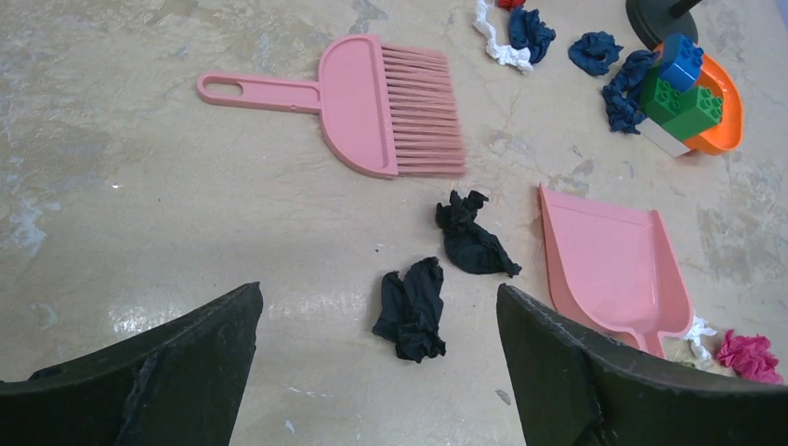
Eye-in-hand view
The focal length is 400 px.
**Question:** Would shifting the gripper slightly leftward, as seen by the camera, bring it nearer to the pink dustpan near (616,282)?
**Answer:** No

**Question:** From which side should air be blown at the pink dustpan to move it toward the photo's middle, left or right?
**Answer:** Right

**Question:** Rejecting the object shown higher in the frame, which of the blue block near (682,55) or the pink dustpan would be chosen?
**Answer:** The pink dustpan

**Question:** If you stood behind the camera looking the way it points, which hand would be on the side of the green block near (699,116): left or right?
**Answer:** Right

